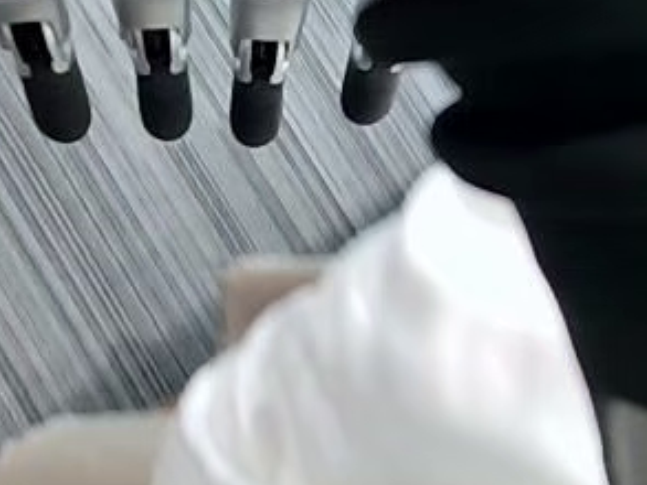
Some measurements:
Prompt: If you measured straight from the surface at (144,1) to the surface at (153,272) with a ruler, what would you get? [inches]
Response: 23.3 in

Prompt: Tell me which of the surface at (144,1) and the surface at (67,214) sits nearer to the lens.
Response: Should be the surface at (144,1).

Prompt: Report the point-to-point distance between the surface at (49,276) and the surface at (177,274). [inches]
Response: That's roughly 5.3 in.

Prompt: How far does the camera sit from the surface at (592,380)? [inches]
Response: Roughly 3.4 in.

Prompt: Let me know the depth of the surface at (177,274). [inches]
Response: About 28.3 in from the camera.

Prompt: The surface at (153,272) is how far from the camera? [inches]
Response: Depth: 27.9 in.

Prompt: Measure the surface at (592,380) to the surface at (67,214), straight line. [inches]
Response: Best guess: 26.4 in.

